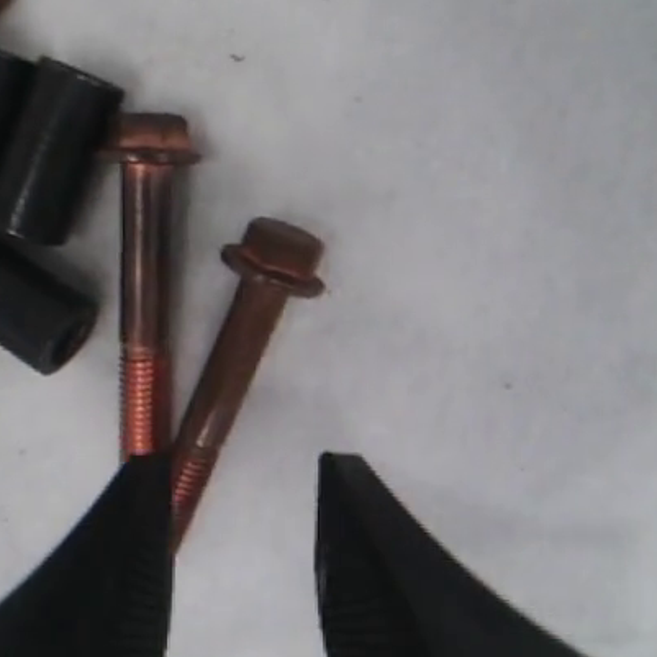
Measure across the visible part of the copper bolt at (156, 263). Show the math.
Physical size ≈ 6.7 cm
Edges: (150, 114), (165, 446)
Apparent size = √((165 − 150)² + (446 − 114)²) = 332 px
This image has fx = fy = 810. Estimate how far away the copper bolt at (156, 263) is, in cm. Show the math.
Distance from the camera = focal length × physical size / apparent size = 810 × 6.7 / 332 = 16.3 cm
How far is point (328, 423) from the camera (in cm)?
16.2
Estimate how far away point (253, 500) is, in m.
0.17
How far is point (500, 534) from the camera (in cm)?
15.6
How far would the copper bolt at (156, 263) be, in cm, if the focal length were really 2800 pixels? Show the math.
Distance from the camera = focal length × physical size / apparent size = 2800 × 6.7 / 332 = 56.5 cm
